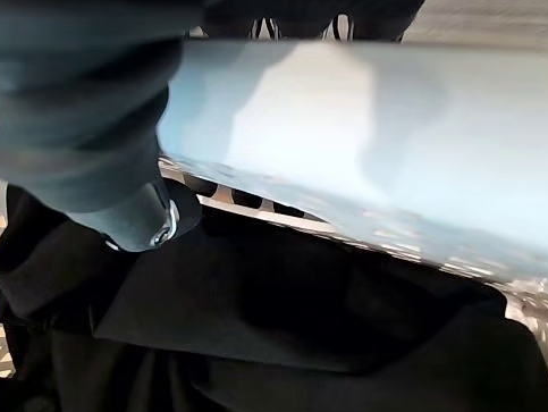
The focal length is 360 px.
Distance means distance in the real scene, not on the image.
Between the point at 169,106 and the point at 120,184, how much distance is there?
0.028 meters

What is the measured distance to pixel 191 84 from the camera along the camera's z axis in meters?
0.078

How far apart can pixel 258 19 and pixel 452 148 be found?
2.01 inches

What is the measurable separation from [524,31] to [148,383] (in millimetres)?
632

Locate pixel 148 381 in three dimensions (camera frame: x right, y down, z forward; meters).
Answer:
(-0.060, 0.084, 0.169)

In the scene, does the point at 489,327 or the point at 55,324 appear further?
the point at 55,324

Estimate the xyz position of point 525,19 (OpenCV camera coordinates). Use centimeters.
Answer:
(35.4, -26.2, 51.5)

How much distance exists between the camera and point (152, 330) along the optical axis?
163mm

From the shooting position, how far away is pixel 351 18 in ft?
0.290

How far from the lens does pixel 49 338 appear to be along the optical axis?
0.197 meters

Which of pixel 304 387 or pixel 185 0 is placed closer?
pixel 185 0

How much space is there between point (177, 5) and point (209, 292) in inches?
5.13

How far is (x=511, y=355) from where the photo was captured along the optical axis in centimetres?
13.6

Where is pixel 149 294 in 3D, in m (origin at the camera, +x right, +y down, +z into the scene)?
(-0.059, 0.041, 0.167)

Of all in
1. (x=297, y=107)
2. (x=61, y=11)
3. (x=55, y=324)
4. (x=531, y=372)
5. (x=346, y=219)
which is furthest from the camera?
(x=55, y=324)

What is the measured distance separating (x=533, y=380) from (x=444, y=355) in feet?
0.098

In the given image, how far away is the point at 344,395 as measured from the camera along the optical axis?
141 mm

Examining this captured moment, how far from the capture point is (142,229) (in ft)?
0.312

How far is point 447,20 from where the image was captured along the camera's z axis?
21.99 inches

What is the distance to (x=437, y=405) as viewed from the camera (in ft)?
0.435

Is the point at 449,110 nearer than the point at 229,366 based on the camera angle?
Yes

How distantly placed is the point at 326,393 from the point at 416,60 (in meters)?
0.130

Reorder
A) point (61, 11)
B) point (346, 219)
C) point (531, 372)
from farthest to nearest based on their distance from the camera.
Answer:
point (531, 372)
point (346, 219)
point (61, 11)
